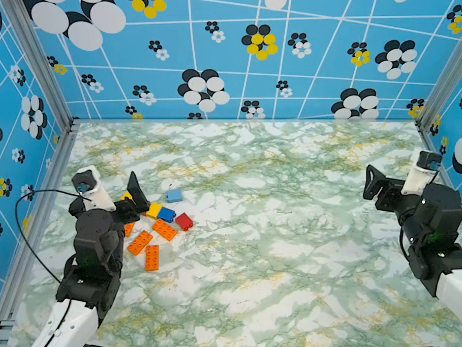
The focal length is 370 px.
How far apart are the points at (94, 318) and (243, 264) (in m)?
0.436
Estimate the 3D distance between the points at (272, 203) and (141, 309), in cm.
43.0
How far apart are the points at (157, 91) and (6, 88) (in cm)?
41.4
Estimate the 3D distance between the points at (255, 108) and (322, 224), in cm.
44.3
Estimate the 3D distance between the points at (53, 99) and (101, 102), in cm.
14.5
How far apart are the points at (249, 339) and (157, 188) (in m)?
0.465
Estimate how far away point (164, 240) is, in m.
0.966
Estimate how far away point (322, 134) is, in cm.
119.6
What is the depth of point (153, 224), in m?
0.984
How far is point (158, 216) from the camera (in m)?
0.996
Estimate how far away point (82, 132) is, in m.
1.199
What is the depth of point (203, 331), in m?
0.823
